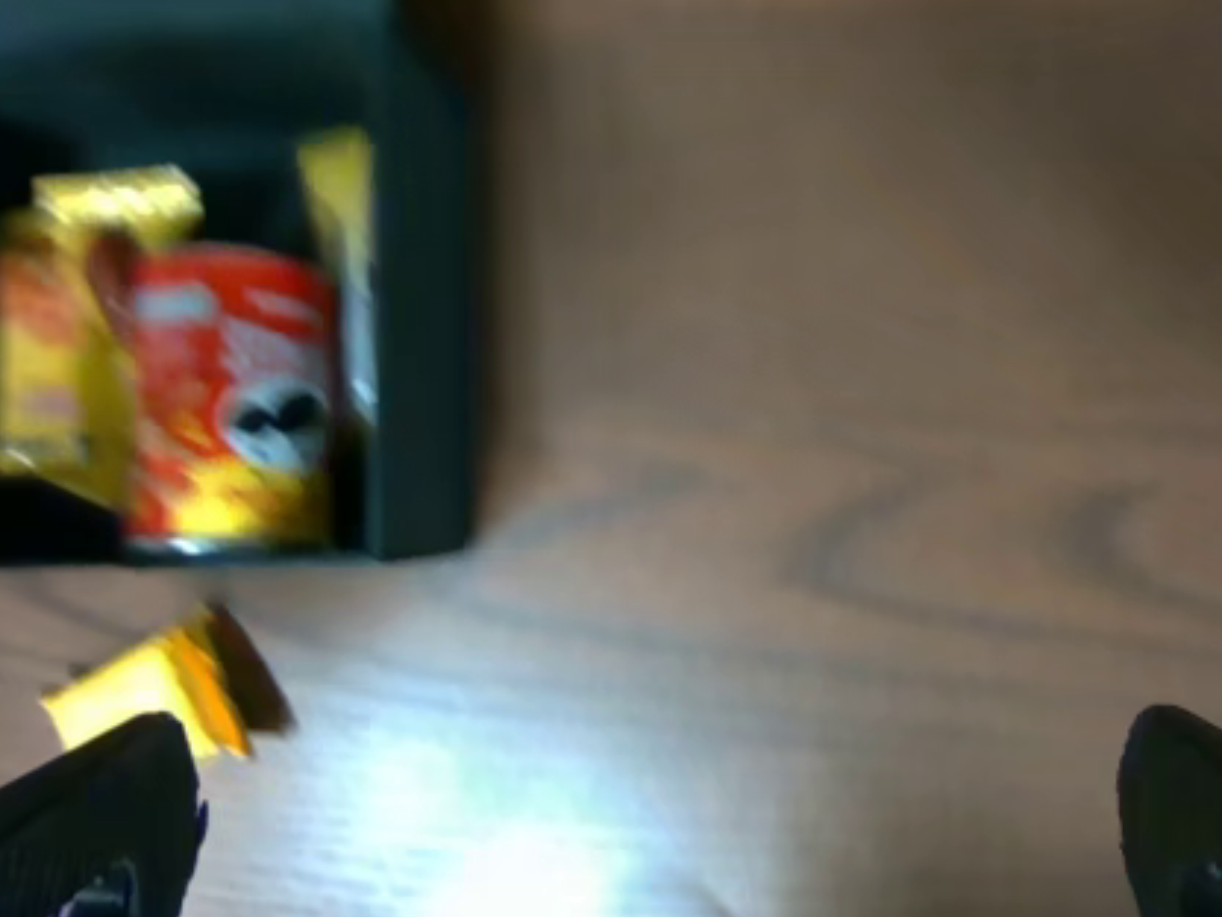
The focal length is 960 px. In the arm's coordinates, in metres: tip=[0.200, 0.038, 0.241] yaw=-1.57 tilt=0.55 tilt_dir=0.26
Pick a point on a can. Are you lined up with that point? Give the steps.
Can: at (236, 310)
Spot straight below the gripper: (753, 597)
Error right in the picture ≈ -0.168 m
Error up in the picture ≈ 0.096 m
Picture right, in the arm's axes = (cos(yaw), sin(yaw)) = (cos(-1.57), sin(-1.57)) = (0.001, -1.000)
Picture up, in the arm's axes = (-sin(yaw), cos(yaw)) = (1.000, 0.001)
Move = error right × picture right + error up × picture up = -0.168 × (0.001, -1.000) + 0.096 × (1.000, 0.001) = (0.096, 0.168) m
New position = tip + move = (0.200, 0.038) + (0.096, 0.168) = (0.296, 0.206) m
Length of the move = √(0.096² + 0.168²) = 0.193 m
Lined up (within 0.02 m)? 0.193 ≥ 0.02, so no
